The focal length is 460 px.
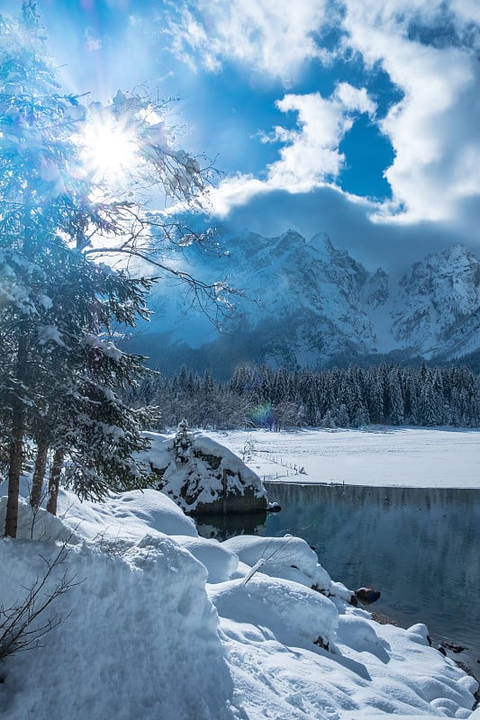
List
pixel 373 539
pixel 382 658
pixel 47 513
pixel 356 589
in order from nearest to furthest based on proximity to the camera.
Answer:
pixel 47 513 → pixel 382 658 → pixel 356 589 → pixel 373 539

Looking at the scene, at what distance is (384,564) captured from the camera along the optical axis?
21266 millimetres

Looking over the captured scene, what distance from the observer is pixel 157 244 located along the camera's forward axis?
568cm

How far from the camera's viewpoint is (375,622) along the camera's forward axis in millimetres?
13922

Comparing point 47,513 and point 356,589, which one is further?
point 356,589

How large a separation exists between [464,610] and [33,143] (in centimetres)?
1935

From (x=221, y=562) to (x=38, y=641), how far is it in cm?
654

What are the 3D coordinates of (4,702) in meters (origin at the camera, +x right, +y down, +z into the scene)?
(-2.15, 3.12, 4.21)

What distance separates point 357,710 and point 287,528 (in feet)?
69.8

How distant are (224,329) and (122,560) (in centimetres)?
302

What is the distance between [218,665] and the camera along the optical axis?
5723 mm

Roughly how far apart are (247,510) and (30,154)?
98.7ft

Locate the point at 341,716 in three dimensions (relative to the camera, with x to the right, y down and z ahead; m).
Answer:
(1.36, 4.77, 6.18)

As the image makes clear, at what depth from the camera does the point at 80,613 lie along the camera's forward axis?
4977mm

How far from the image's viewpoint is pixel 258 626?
8094mm

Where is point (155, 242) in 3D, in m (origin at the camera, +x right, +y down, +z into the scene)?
(-1.04, -1.44, 5.68)

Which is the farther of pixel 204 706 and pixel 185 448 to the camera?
pixel 185 448

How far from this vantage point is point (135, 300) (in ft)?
20.7

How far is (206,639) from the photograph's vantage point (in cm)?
587

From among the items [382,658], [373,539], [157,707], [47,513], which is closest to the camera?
[157,707]

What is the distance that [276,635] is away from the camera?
8180 millimetres

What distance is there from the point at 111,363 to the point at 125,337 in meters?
2.13
